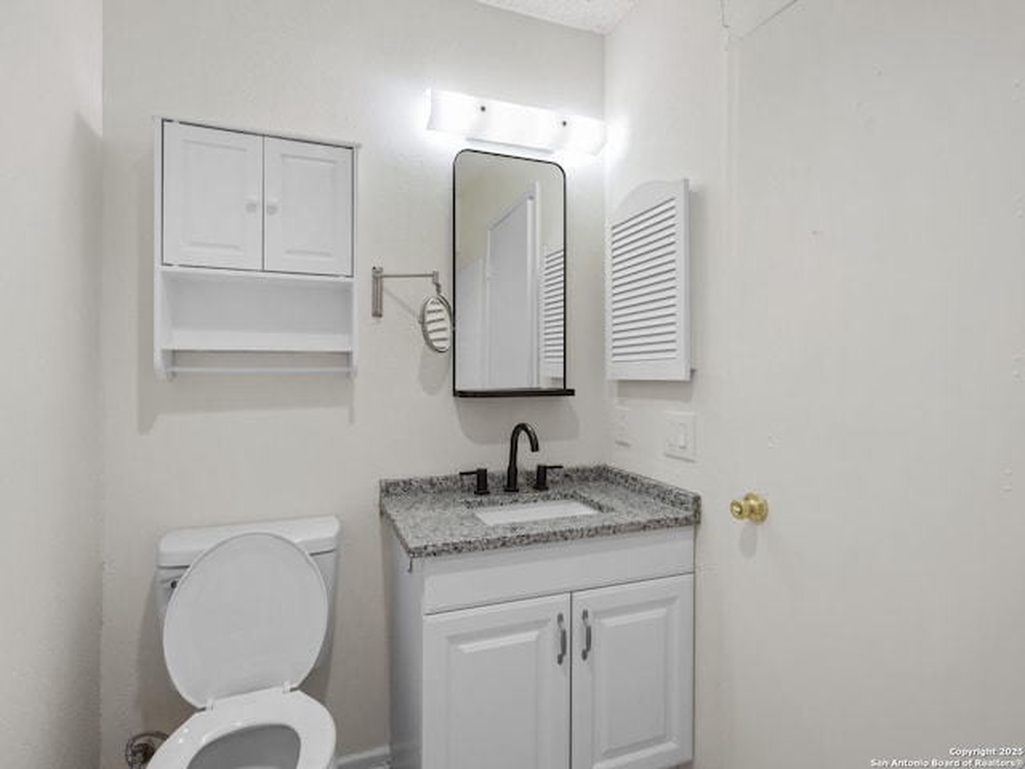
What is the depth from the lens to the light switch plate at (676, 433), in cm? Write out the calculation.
Opposite edges: (678, 411), (679, 459)
Real size across the line of sight ≈ 14.9 cm
Size in the image = √((679 - 678)² + (459 - 411)²) = 48 px
Focal length ≈ 550 px
Distance = focal length × real size / size in the image = 550 × 14.9 / 48 = 170.7 cm
